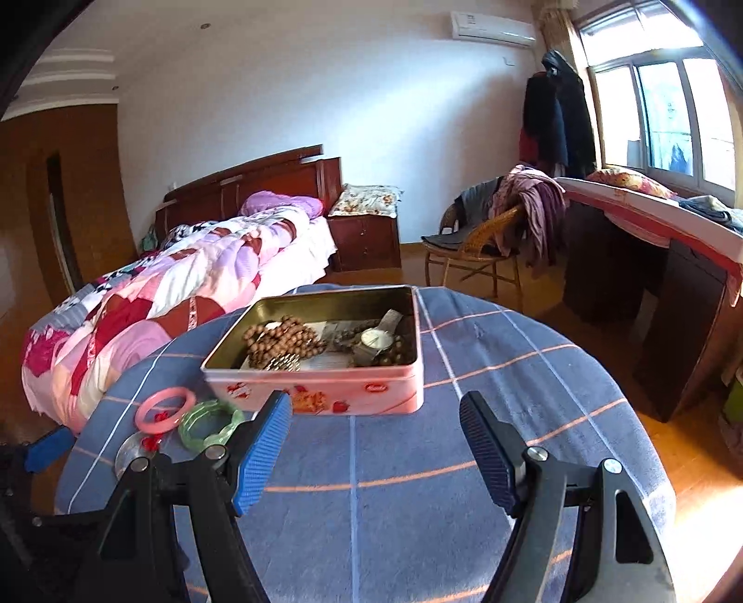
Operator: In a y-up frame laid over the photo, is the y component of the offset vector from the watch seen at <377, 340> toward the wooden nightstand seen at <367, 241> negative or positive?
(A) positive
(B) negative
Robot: (A)
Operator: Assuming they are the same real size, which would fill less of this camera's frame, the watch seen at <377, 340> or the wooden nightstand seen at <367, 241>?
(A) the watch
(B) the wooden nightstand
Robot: (B)
